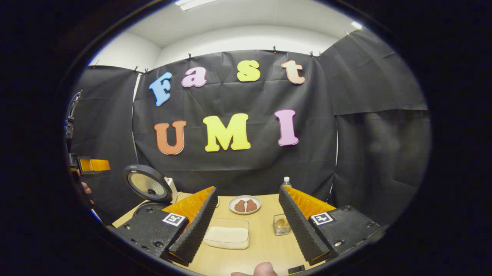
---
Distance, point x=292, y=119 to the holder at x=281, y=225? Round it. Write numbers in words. thirty-three inches
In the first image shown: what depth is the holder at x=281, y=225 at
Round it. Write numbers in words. fifteen inches
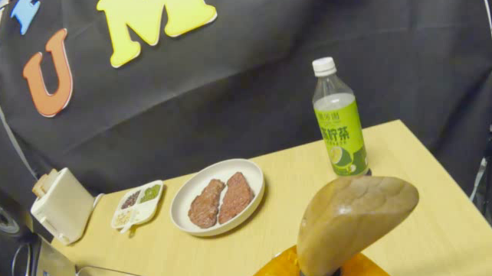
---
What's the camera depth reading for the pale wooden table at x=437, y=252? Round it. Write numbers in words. seven inches
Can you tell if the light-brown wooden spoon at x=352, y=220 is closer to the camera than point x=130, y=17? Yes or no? yes
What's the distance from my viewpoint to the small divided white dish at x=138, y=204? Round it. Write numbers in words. twenty-two inches
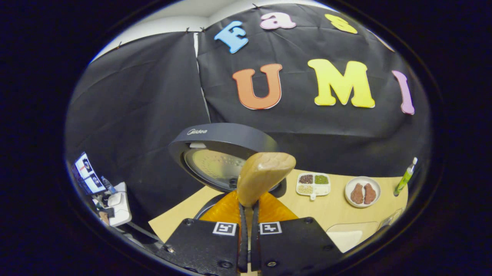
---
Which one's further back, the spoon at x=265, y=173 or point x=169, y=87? point x=169, y=87
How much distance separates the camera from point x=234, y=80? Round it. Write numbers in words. twenty-nine inches
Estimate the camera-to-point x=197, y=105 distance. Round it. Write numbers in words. thirty-four inches
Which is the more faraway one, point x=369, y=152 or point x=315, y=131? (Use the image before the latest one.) point x=315, y=131
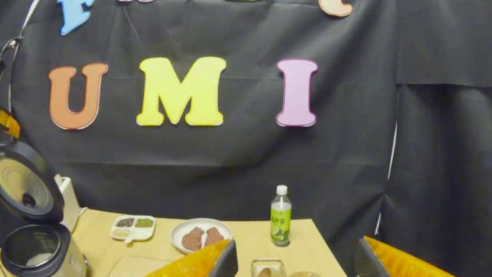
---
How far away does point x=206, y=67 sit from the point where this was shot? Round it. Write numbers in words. thirty-seven inches
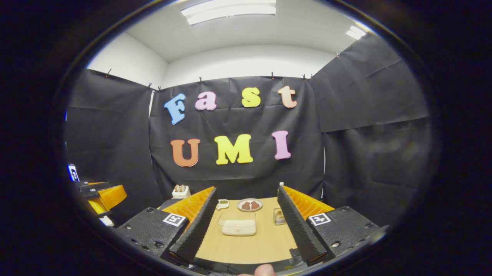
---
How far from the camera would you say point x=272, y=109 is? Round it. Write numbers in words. fifty inches
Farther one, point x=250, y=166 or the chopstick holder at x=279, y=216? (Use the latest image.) point x=250, y=166
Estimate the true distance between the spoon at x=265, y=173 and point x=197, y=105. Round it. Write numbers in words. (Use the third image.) thirty-six inches
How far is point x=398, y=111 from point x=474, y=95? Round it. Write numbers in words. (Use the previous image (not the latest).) sixteen inches
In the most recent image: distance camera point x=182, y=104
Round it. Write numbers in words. forty-six inches
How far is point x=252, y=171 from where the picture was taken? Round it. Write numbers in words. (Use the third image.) three inches
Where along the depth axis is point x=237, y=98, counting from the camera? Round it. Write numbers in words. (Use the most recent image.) fifty inches
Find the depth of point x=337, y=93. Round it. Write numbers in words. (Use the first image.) thirty-two inches
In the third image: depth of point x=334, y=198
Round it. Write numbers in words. fifteen inches
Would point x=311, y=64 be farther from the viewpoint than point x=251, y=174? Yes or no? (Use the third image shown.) yes
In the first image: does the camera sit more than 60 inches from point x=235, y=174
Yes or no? no
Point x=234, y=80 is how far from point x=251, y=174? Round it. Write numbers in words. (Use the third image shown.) thirty-two inches
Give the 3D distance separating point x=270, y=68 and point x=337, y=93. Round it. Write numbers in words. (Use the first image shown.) twenty-six inches
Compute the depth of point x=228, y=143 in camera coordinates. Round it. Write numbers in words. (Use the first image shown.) thirty-seven inches
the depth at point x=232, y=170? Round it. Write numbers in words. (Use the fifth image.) forty-six inches
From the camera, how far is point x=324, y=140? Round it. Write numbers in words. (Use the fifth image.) forty-five inches
